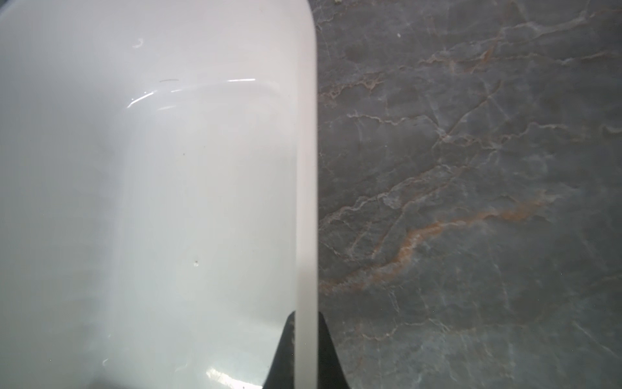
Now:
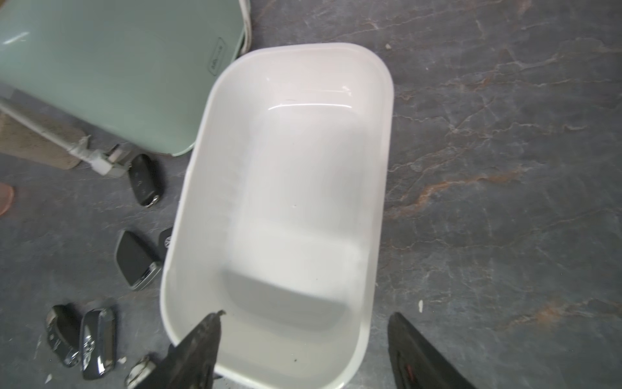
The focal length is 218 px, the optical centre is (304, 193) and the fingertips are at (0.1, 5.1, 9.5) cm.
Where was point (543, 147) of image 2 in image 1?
[575, 162]
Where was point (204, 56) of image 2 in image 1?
out of view
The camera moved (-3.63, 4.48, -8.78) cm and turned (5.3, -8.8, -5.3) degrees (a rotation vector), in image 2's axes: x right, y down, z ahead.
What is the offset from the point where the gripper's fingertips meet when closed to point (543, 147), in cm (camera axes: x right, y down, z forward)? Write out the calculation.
In image 1: (575, 162)
Lens distortion: small
Without the rotation = (575, 162) rotated by (-5.3, 8.8, 5.3) degrees = (681, 210)
Disparity in x = 681 - 543 = 138 px
Pixels from centre = 681 - 304 = 377 px
Depth = (focal length * move right - pixels from centre * move ahead) / disparity = (218 * (-3.63) - 377 * (-8.78)) / 138 = (-791.34 - (-3310.06)) / 138 = 2518.72 / 138 = 18.3 cm
Right of the camera ~ 20.2 cm
Down from the camera ~ -3.6 cm
Offset = (right, down, depth) - fingertips = (20.2, -3.6, 18.3) - (0.1, 5.1, 9.5) = (20.1, -8.7, 8.8) cm
Would the fingertips close on that exact spot? no
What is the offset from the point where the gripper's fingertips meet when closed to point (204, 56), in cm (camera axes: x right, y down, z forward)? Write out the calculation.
In image 1: out of view, so can't triangulate
Estimated depth ~ 23.3 cm
Right of the camera ~ -10.6 cm
Down from the camera ~ -13.7 cm
Offset = (right, down, depth) - fingertips = (-10.6, -13.7, 23.3) - (0.1, 5.1, 9.5) = (-10.7, -18.8, 13.8) cm
Would the fingertips close on that exact spot? no
